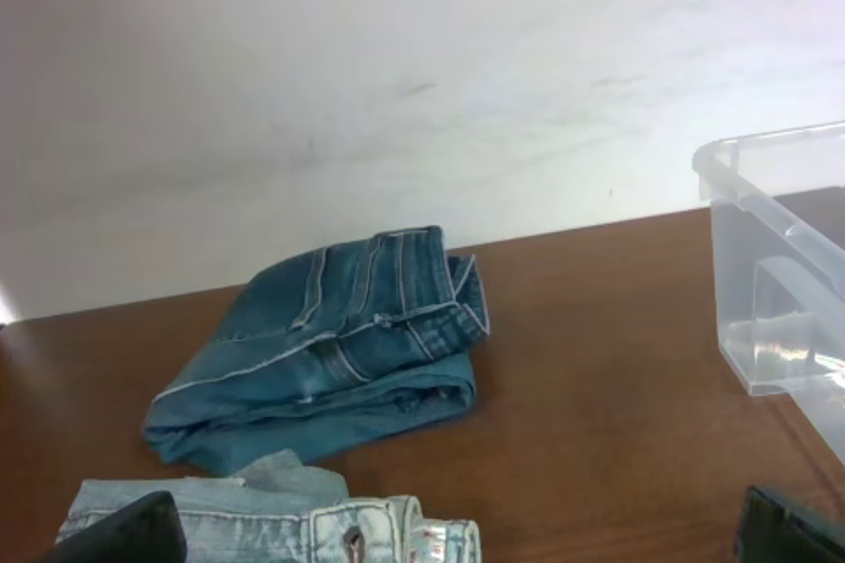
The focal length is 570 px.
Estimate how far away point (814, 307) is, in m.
0.223
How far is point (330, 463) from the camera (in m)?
0.362
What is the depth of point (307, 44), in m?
0.535
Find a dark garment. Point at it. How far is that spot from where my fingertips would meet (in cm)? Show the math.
Where the fingertips would meet: pixel (458, 520), depth ≈ 9.5 cm
Dark garment: pixel (331, 366), depth ≈ 36.6 cm
Ahead = object depth - fingertip depth = 36.6 - 9.5 = 27.1 cm
Right of the fingertips ≈ -8.4 cm
Down from the fingertips ≈ -0.3 cm
Distance = sqrt(ahead^2 + right^2 + down^2) = sqrt(27.1^2 + (-8.4)^2 + (-0.3)^2) = 28.4 cm
